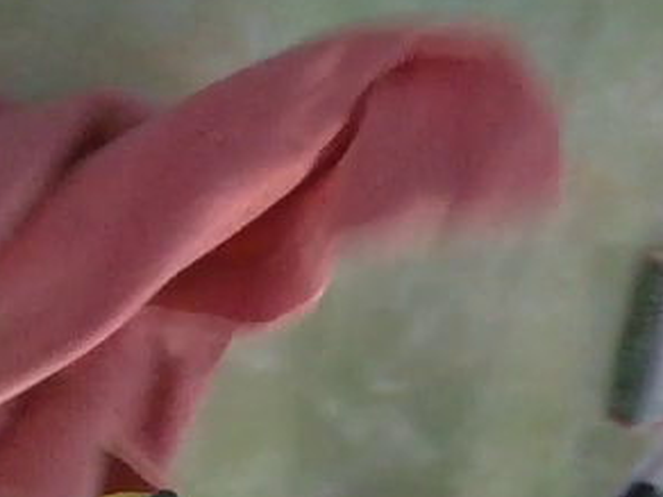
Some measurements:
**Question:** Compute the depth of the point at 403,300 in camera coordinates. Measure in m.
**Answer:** 0.359 metres.

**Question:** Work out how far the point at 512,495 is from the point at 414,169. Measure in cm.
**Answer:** 30.0 centimetres.

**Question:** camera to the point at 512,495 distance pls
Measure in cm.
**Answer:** 42.8 centimetres.

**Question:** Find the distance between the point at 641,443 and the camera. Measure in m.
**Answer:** 0.496 metres.

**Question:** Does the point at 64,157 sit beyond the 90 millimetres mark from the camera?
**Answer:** Yep.

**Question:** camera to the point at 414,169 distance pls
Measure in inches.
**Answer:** 6.7 inches.

